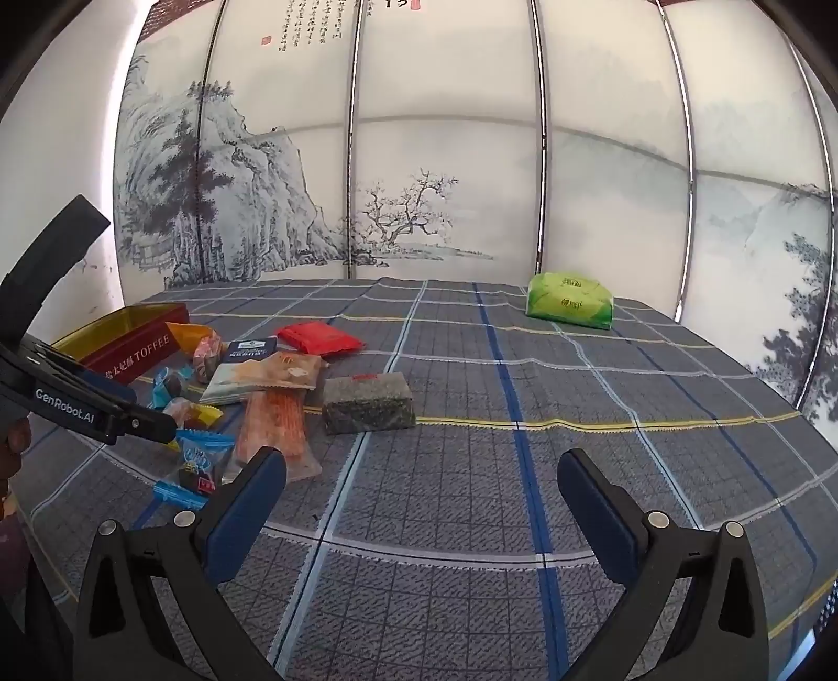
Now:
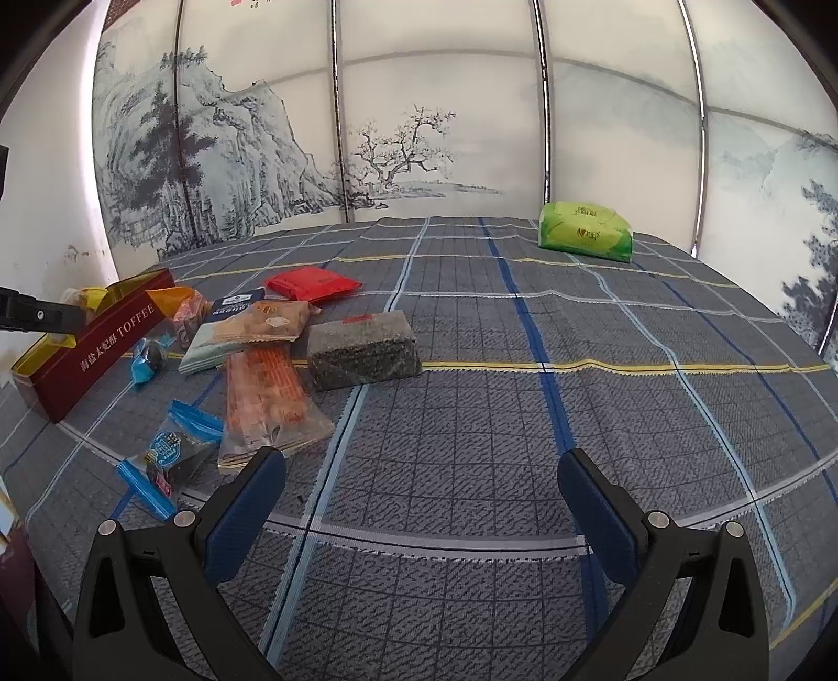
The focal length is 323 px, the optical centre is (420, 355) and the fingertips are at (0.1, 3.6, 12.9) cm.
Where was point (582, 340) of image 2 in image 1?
[553, 402]
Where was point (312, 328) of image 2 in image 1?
[326, 381]
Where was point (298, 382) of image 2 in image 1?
[303, 426]
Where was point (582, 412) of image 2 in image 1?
[547, 462]
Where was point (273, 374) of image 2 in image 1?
[283, 416]
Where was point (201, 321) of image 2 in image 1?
[220, 360]
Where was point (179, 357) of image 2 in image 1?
[198, 390]
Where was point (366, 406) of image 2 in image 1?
[369, 449]
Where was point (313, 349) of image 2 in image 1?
[328, 399]
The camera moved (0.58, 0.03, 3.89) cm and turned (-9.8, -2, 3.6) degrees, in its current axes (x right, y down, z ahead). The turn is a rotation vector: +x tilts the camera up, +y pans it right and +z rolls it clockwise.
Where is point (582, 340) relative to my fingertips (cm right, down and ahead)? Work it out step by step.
In image 1: (553, 402)
Lens distortion: too large to triangulate
Depth by eye ≈ 20.3 cm
Right of the camera ≈ 11.2 cm
Down from the camera ≈ -1.0 cm
From the fingertips = (right, down, depth) - fingertips = (11.2, -1.0, 20.3) - (0.1, 3.6, 12.9) = (11.1, -4.6, 7.4) cm
Would the fingertips close on that exact spot? no
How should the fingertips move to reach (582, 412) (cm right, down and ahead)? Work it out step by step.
In image 1: (547, 462)
Lens distortion: too large to triangulate
Depth by eye ≈ 14.8 cm
Right of the camera ≈ 8.3 cm
Down from the camera ≈ 2.9 cm
From the fingertips = (right, down, depth) - fingertips = (8.3, 2.9, 14.8) - (0.1, 3.6, 12.9) = (8.2, -0.7, 1.9) cm
Would the fingertips close on that exact spot? no
